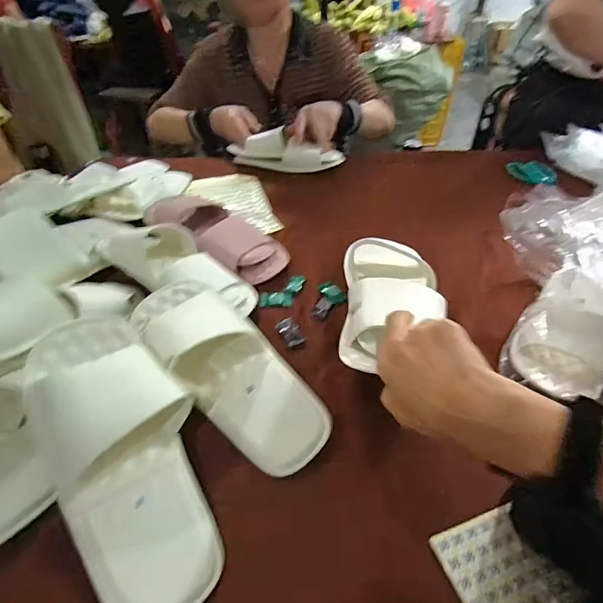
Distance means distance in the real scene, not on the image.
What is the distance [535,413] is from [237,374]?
290 millimetres

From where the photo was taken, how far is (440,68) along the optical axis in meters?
2.030

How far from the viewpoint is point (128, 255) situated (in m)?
0.514

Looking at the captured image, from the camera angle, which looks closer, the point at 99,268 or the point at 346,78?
the point at 99,268

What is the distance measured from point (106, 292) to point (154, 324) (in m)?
0.112

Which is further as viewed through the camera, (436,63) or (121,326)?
(436,63)

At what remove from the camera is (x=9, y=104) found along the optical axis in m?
1.269

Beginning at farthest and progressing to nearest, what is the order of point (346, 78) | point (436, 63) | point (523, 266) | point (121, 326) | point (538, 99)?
point (436, 63), point (538, 99), point (346, 78), point (523, 266), point (121, 326)

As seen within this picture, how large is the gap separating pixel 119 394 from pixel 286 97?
865mm

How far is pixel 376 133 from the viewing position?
35.88 inches

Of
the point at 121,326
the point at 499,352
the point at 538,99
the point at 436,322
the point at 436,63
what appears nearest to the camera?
the point at 436,322

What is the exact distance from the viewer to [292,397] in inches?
16.30

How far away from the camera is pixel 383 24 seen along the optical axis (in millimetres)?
2353

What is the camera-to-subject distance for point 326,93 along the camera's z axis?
3.130 ft

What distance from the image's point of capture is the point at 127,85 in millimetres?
2291

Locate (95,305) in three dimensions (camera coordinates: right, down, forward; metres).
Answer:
(-0.245, 0.004, 0.467)

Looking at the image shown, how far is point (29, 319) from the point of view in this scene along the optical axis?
0.384 meters

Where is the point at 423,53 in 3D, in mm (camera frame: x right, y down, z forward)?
(625, -1265, 2004)

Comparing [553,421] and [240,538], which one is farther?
[240,538]

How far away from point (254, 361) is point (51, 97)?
1238mm

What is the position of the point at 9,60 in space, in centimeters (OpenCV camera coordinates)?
(-84.1, -69.5, 113.2)

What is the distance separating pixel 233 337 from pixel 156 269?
0.158 m

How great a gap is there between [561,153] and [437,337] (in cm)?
79.8
